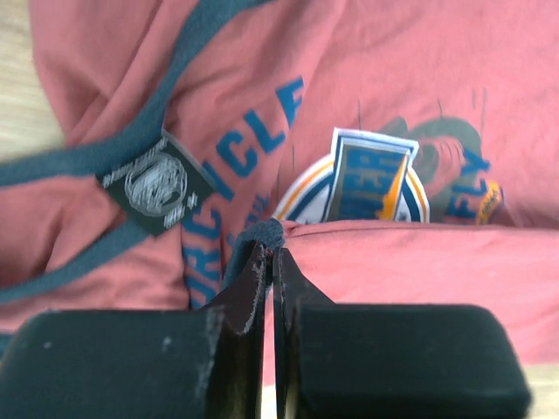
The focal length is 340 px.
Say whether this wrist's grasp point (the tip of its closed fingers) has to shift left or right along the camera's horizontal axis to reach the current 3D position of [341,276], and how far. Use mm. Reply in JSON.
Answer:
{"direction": "right", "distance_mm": 38}

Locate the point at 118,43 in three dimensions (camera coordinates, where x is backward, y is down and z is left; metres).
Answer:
(-0.170, -0.084, 0.081)

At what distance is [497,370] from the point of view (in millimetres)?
31

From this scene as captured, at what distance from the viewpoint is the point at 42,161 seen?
0.521ft

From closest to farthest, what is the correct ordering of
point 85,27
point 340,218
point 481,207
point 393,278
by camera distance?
1. point 85,27
2. point 393,278
3. point 340,218
4. point 481,207

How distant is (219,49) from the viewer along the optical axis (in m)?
0.183

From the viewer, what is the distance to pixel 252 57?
18.9 centimetres

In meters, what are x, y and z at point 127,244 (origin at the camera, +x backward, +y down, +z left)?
(-0.180, 0.018, 0.080)

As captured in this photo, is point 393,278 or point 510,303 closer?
point 393,278

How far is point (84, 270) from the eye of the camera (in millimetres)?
181

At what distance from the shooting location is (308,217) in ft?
0.729

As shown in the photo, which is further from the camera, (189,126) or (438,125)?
(438,125)

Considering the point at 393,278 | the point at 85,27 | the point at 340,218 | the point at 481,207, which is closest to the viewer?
the point at 85,27

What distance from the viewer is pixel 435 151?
0.766 ft

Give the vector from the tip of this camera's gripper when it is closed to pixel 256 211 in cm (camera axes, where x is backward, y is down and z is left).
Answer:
(-5.4, -1.8, 1.1)

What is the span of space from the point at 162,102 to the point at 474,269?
0.685ft

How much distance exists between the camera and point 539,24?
0.231m

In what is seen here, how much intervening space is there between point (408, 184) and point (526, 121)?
10.6 cm

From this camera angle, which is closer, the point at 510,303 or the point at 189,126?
the point at 189,126

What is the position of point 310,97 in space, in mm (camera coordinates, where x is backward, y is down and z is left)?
(-204, -68, -18)

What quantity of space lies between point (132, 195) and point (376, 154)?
0.148m

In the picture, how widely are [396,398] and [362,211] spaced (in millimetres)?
208

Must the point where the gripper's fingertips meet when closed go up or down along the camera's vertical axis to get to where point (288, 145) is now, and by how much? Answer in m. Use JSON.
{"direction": "up", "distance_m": 0.058}

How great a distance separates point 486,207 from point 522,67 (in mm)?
100

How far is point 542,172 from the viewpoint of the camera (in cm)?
26.7

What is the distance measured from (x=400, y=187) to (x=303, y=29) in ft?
0.386

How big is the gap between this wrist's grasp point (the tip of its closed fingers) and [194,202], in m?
0.043
